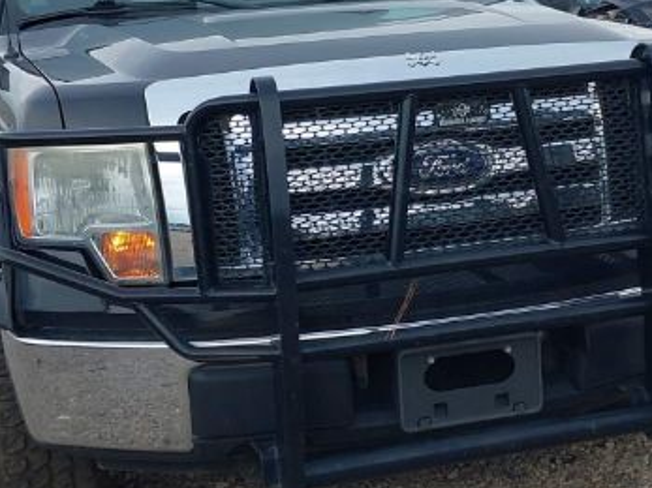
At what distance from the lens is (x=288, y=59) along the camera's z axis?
2.67m

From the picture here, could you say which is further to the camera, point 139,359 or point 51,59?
point 51,59

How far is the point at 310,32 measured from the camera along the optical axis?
3.01 metres

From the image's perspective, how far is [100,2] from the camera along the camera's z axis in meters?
3.69

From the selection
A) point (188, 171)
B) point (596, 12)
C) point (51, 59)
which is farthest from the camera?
point (596, 12)

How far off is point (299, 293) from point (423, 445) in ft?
1.48

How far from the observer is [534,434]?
2.70m

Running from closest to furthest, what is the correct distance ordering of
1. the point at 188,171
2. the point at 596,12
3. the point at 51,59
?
the point at 188,171 < the point at 51,59 < the point at 596,12

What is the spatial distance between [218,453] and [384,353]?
0.42 meters

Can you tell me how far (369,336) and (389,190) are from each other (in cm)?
31

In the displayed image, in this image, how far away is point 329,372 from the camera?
257 cm

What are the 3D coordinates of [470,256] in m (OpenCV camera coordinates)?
(0.30, 0.02, 2.54)

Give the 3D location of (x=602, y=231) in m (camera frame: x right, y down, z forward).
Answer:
(0.61, -0.03, 2.67)

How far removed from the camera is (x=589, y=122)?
8.78 feet

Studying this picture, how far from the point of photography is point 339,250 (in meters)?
2.56

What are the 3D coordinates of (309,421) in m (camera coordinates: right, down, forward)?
(-0.04, 0.37, 2.58)

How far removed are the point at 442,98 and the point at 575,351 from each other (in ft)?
2.10

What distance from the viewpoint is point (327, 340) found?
253 centimetres

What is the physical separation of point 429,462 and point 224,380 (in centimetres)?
47

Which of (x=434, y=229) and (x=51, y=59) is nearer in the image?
(x=434, y=229)

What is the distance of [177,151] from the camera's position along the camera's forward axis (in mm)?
2528

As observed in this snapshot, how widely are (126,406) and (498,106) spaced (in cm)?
103
